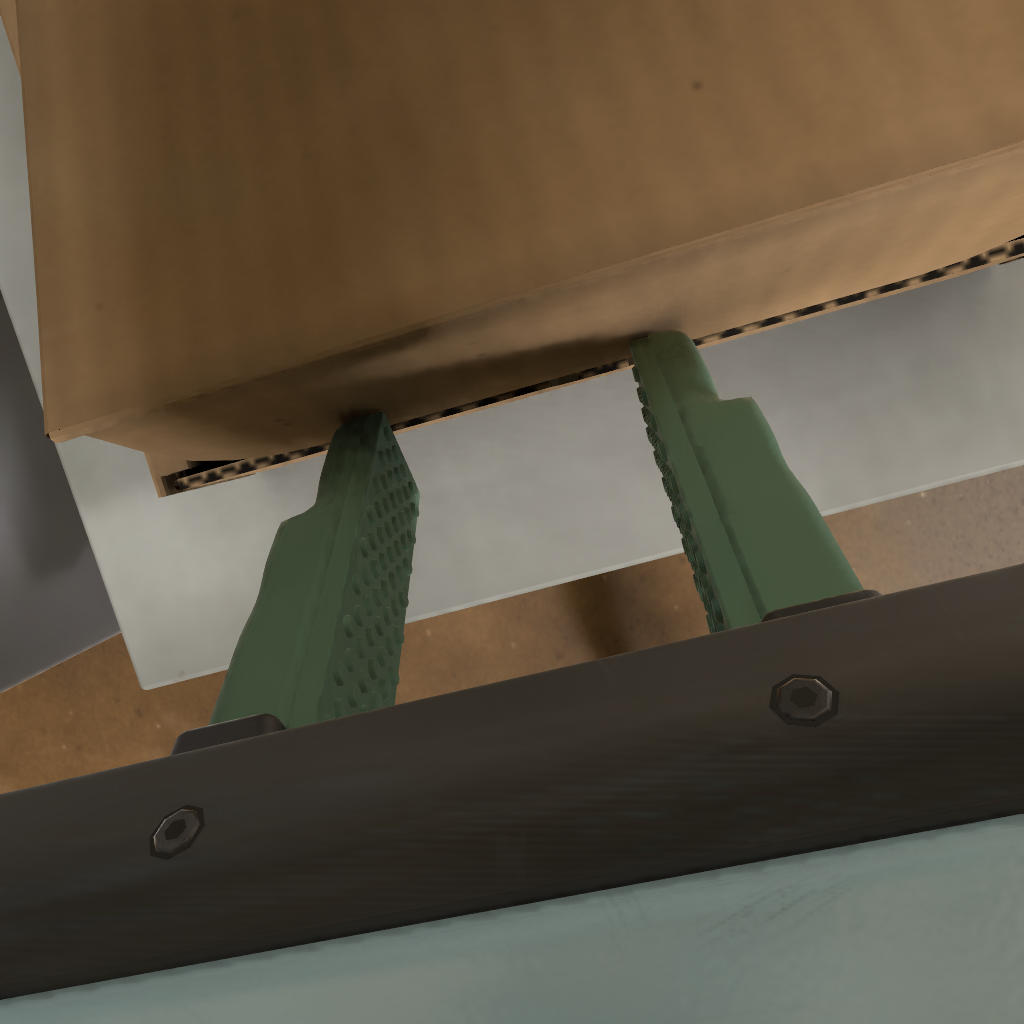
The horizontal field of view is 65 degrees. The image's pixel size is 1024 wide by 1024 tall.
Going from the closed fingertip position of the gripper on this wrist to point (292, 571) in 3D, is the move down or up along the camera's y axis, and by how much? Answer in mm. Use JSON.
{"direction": "down", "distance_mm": 26}

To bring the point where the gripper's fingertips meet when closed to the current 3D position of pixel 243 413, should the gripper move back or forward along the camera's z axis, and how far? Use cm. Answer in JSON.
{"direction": "back", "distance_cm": 2.0}

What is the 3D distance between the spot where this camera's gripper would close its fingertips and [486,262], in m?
0.04

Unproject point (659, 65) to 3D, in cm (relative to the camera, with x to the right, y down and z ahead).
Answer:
(2.1, -6.5, 11.7)

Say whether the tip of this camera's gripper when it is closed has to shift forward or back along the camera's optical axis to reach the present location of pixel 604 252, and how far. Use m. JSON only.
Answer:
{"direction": "back", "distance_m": 0.039}

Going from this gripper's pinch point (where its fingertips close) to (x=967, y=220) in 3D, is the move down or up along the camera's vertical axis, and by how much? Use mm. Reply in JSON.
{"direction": "up", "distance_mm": 28}

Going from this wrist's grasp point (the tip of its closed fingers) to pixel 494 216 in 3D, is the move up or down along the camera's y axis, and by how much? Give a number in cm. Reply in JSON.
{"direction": "up", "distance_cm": 2.6}

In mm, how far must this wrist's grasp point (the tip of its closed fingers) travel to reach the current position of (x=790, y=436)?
88

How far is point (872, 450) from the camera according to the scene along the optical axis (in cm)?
20.4

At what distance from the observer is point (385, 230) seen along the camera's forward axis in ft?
0.39

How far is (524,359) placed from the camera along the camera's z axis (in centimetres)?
14.0

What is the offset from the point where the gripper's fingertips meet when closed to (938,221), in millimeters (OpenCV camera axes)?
(63, -27, -30)

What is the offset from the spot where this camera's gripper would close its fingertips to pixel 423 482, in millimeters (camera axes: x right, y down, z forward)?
(-25, 9, 65)

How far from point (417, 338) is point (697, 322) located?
53 millimetres

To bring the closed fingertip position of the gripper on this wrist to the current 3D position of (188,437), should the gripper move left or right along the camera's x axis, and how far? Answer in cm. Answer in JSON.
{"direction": "left", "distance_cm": 5.7}

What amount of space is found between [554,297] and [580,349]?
1.06 inches

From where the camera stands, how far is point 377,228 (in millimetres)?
120

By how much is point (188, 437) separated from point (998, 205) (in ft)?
0.44

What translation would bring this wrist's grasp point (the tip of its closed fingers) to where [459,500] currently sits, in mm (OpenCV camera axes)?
(-15, 14, 65)

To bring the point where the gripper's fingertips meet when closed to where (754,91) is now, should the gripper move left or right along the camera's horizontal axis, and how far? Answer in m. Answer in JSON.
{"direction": "right", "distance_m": 0.033}
